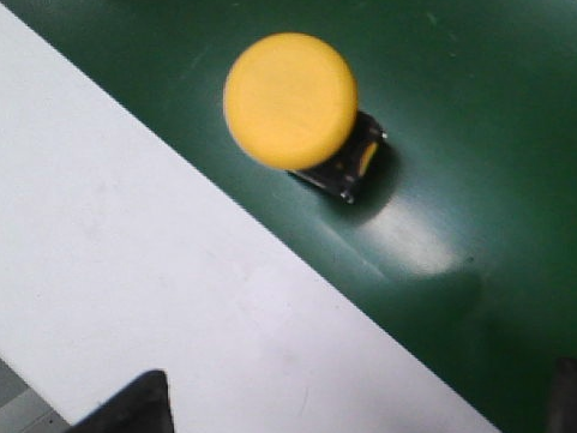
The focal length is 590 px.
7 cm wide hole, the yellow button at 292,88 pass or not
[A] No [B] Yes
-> [B]
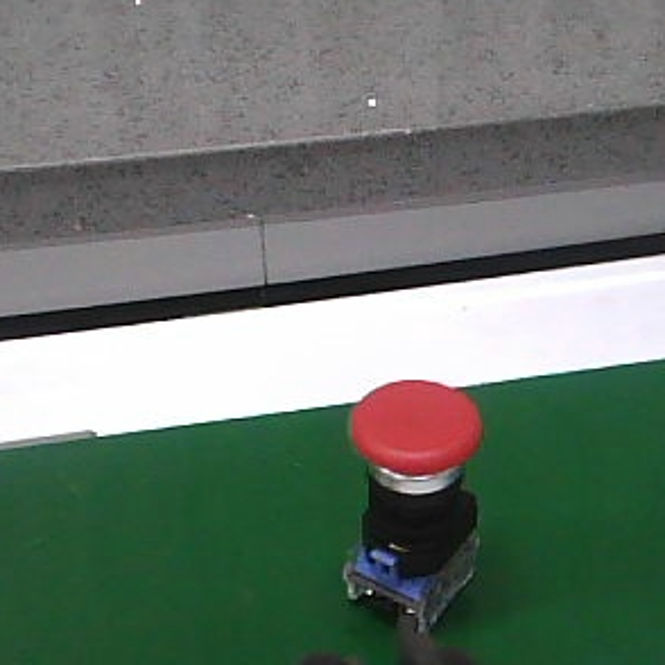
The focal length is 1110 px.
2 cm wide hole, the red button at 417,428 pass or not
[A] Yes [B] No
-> [B]
